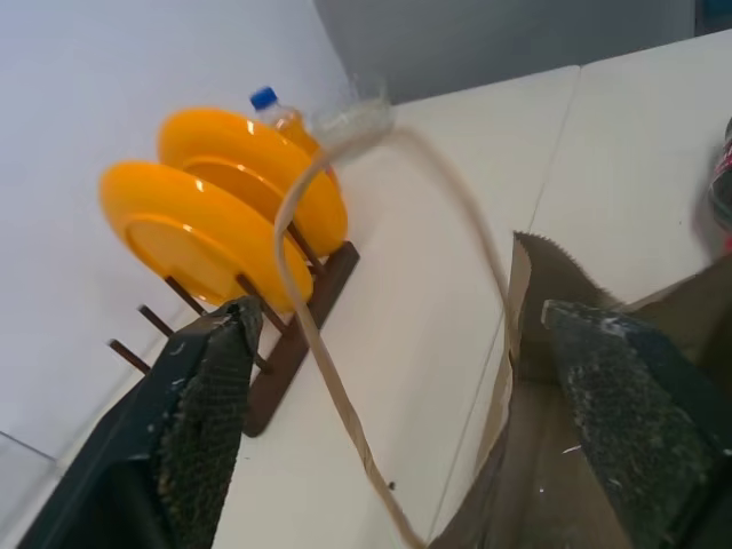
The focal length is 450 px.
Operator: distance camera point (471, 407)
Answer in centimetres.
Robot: Looks like 29.1cm.
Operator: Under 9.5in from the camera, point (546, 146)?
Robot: no
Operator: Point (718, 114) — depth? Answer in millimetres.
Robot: Looks like 380mm.
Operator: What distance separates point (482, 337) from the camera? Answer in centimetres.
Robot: Depth: 32.5cm.
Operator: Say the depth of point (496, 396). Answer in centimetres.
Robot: It's roughly 28.8cm from the lens.
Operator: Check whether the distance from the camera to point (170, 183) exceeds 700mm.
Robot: no
